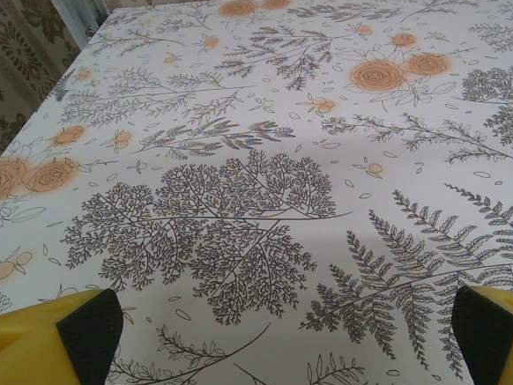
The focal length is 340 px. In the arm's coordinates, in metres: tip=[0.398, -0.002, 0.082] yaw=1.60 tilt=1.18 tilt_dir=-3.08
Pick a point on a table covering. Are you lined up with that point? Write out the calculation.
Table covering: at (286, 173)
Spot straight below the gripper: (300, 365)
Error right in the image ≈ -0.003 m
Error up in the image ≈ 0.105 m
Image right, in the arm's axes = (cos(yaw), sin(yaw)) = (cos(1.60), sin(1.60)) = (-0.029, 1.000)
Image up, in the arm's axes = (-sin(yaw), cos(yaw)) = (-1.000, -0.029)
Move = error right × image right + error up × image up = -0.003 × (-0.029, 1.000) + 0.105 × (-1.000, -0.029) = (-0.105, -0.006) m
Goal = tip + move = (0.398, -0.002) + (-0.105, -0.006) = (0.293, -0.008) m
Length of the move = √((-0.105)² + (-0.006)²) = 0.105 m
Lined up (within 0.02 m)? 0.105 ≥ 0.02, so no
